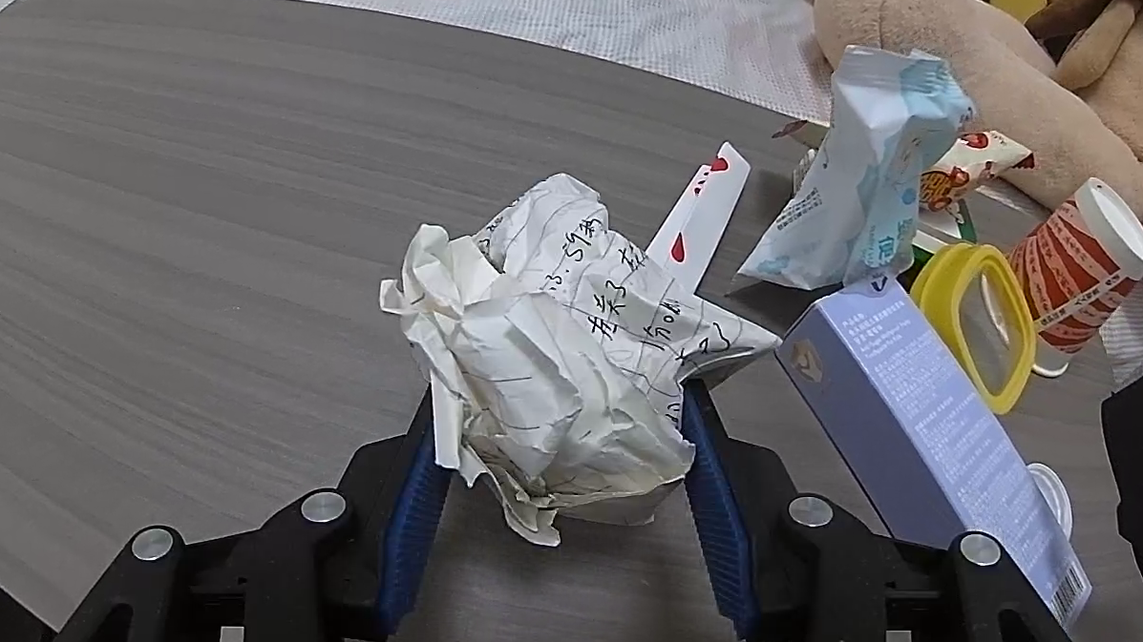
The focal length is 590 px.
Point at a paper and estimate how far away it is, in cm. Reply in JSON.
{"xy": [560, 345], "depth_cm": 9.3}
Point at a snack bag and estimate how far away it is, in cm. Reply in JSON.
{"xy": [899, 109], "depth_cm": 13.7}
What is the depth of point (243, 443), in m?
0.141
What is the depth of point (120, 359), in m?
0.145
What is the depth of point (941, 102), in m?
0.141
